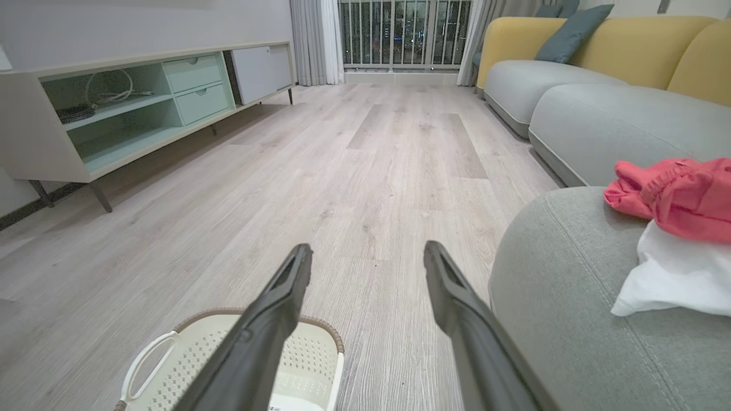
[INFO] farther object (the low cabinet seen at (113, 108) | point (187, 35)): Point (187, 35).
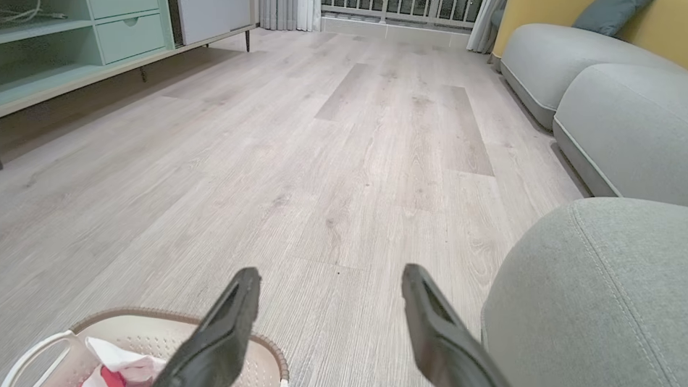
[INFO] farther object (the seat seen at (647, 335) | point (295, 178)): Point (295, 178).
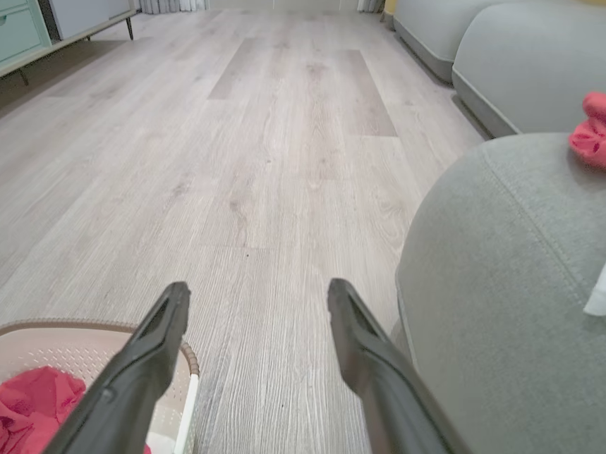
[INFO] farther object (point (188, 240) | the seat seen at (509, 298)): Point (188, 240).
